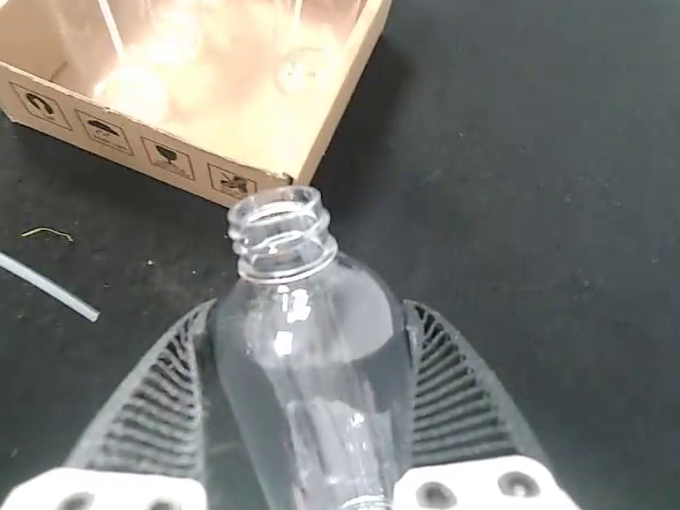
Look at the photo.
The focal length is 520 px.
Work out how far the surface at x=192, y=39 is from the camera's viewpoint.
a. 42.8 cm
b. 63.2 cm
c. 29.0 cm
c
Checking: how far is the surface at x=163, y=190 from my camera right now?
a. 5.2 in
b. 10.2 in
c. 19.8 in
b
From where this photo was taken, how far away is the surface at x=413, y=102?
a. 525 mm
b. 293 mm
b
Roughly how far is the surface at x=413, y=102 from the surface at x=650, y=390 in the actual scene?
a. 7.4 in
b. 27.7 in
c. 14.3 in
a
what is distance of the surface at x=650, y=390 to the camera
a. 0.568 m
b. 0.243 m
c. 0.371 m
b
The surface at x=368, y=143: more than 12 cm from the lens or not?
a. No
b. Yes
b
